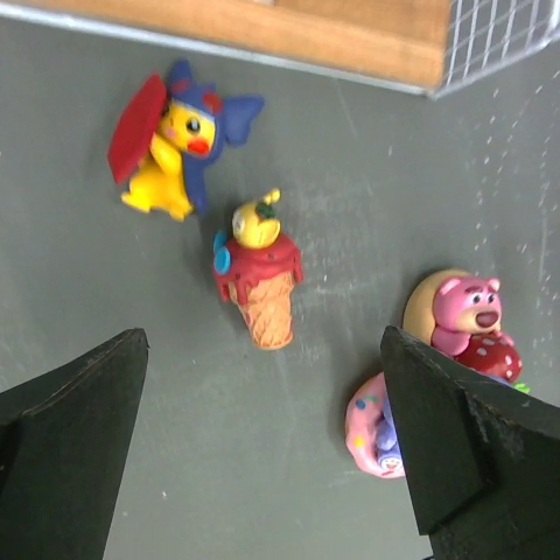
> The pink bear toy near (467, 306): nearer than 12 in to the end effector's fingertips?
yes
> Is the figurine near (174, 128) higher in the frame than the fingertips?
yes
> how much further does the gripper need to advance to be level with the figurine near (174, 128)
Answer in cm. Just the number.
8.8
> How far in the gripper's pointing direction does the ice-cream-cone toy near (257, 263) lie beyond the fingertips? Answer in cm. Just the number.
5.4
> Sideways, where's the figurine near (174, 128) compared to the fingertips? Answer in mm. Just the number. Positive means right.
-37
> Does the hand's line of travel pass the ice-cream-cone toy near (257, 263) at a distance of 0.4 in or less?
no
